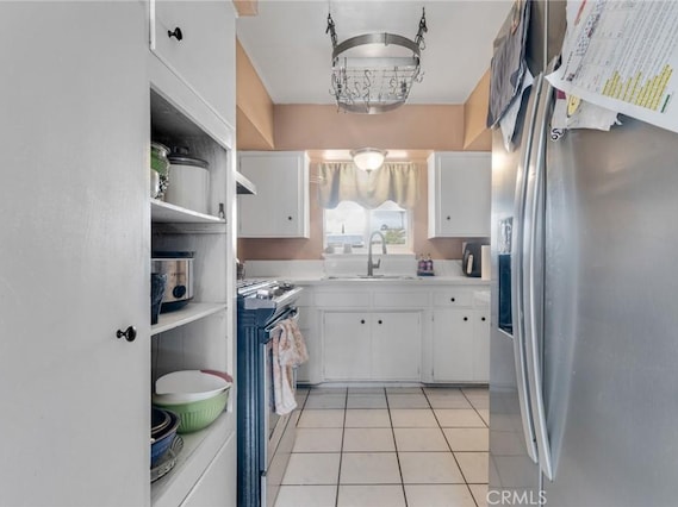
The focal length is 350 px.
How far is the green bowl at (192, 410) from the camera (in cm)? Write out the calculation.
Edge pixels: (155, 404), (229, 390)
Physical span ≈ 24.9 cm
Apparent span = √((229 − 155)² + (404 − 390)²) = 75 px
Depth = focal length × physical span ÷ apparent span = 350 × 24.9 ÷ 75 = 116.2 cm
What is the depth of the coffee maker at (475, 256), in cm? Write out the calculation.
Edge pixels: (475, 239), (475, 277)
Physical span ≈ 36.5 cm
Apparent span = 277 − 239 = 38 px
Depth = focal length × physical span ÷ apparent span = 350 × 36.5 ÷ 38 = 336.2 cm
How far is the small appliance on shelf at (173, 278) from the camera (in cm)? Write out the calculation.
Edge pixels: (173, 251), (173, 310)
Physical span ≈ 19.6 cm
Apparent span = 310 − 251 = 59 px
Depth = focal length × physical span ÷ apparent span = 350 × 19.6 ÷ 59 = 116.3 cm
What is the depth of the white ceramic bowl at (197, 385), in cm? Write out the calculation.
Edge pixels: (155, 390), (232, 381)
Physical span ≈ 28.1 cm
Apparent span = √((232 − 155)² + (390 − 381)²) = 78 px
Depth = focal length × physical span ÷ apparent span = 350 × 28.1 ÷ 78 = 126.1 cm
